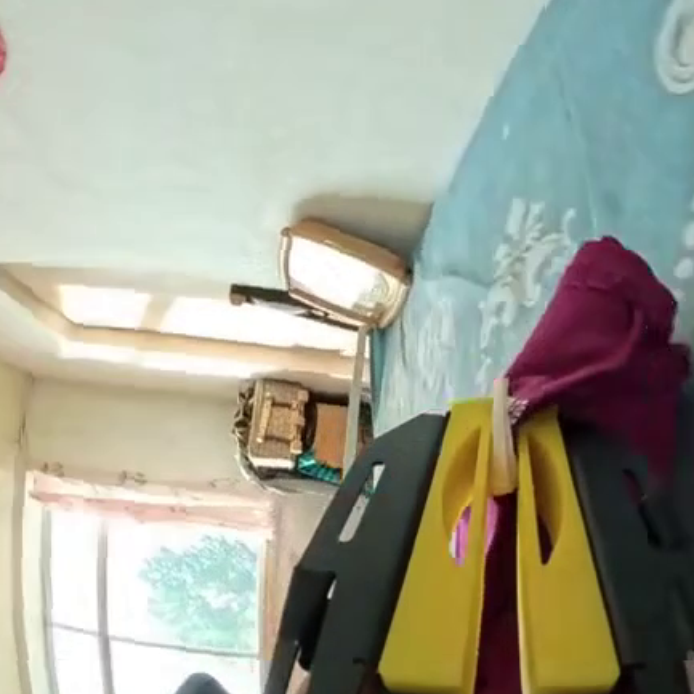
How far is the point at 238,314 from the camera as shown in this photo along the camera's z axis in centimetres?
217.8

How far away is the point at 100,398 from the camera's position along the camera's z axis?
353.9 centimetres

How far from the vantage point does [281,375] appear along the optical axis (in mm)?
2829

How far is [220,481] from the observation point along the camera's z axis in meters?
3.411

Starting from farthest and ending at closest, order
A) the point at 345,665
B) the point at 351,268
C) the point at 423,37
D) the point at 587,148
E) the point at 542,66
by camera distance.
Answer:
1. the point at 351,268
2. the point at 423,37
3. the point at 542,66
4. the point at 587,148
5. the point at 345,665

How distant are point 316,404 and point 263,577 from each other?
152.1 centimetres

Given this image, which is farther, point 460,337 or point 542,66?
point 460,337

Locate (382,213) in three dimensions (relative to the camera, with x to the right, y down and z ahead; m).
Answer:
(0.075, -0.327, 1.103)

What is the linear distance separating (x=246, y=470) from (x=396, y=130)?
8.310 feet

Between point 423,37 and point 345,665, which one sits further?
point 423,37

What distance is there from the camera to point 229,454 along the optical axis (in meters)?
3.465

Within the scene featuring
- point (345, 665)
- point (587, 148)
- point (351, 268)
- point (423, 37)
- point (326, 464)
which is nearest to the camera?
point (345, 665)

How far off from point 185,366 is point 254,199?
1.910 meters

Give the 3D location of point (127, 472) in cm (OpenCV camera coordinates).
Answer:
(-179.6, 89.8, 340.5)

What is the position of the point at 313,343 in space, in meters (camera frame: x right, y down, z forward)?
(-0.186, -0.020, 2.511)

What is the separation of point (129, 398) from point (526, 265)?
3.693 metres

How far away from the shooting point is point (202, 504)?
336.4 centimetres

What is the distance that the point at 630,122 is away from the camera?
0.288 meters

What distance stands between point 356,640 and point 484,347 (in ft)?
1.758

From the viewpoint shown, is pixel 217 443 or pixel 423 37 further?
pixel 217 443

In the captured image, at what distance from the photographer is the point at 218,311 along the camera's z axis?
2154mm

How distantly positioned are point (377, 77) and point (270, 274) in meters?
0.906

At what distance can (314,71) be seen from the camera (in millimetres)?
735
